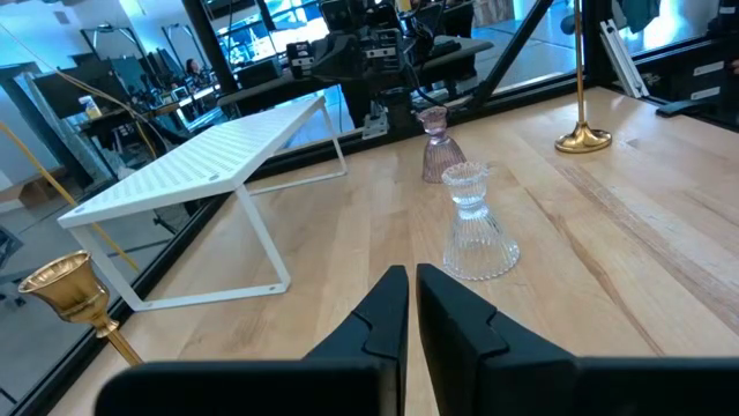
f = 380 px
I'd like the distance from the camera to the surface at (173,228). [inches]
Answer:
~98.0 inches
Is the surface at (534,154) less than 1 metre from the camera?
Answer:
Yes
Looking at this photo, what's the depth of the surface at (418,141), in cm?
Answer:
~68.8 centimetres
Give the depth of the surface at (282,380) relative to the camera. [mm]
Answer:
~35 millimetres
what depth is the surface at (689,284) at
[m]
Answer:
~0.258 metres
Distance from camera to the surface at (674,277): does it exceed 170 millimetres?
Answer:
Yes
